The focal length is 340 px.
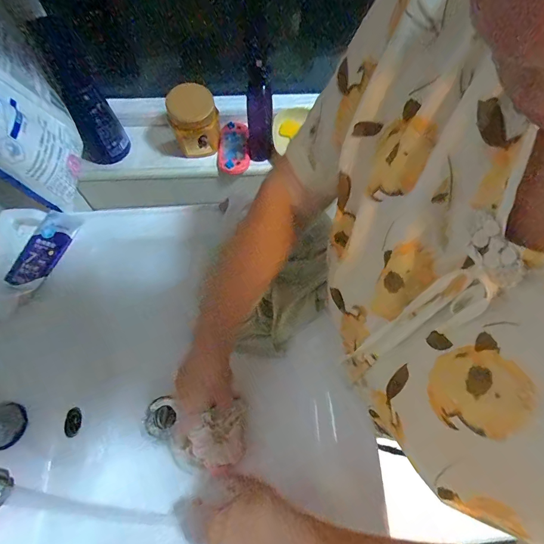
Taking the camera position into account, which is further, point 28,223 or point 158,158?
point 158,158

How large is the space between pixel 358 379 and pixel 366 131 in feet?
0.800

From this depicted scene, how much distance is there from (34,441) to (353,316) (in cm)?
43.4

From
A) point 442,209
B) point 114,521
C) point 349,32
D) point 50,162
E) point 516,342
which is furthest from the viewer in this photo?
point 349,32

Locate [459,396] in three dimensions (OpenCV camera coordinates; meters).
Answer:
(0.132, 0.088, 0.242)

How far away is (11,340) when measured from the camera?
46.4 centimetres

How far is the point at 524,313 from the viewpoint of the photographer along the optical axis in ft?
0.646

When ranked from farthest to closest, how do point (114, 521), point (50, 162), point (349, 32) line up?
point (349, 32), point (50, 162), point (114, 521)

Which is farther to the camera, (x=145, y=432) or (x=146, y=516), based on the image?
(x=145, y=432)

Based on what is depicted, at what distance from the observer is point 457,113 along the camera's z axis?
205mm

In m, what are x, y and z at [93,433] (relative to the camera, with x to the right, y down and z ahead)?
(-0.250, 0.226, 0.487)

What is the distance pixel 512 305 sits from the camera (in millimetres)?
202

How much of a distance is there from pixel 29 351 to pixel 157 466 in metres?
0.240

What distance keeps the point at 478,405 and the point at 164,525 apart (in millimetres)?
412

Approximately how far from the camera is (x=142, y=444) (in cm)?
50.9

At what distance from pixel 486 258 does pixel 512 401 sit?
0.295ft

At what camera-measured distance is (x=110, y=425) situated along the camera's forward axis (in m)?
0.502

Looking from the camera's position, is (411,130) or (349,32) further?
(349,32)

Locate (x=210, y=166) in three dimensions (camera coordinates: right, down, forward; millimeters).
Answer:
(-133, -230, 744)

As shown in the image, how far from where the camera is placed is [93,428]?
0.489m

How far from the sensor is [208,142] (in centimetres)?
72.0

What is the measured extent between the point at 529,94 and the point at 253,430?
0.485m

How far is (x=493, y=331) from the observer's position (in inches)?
8.80
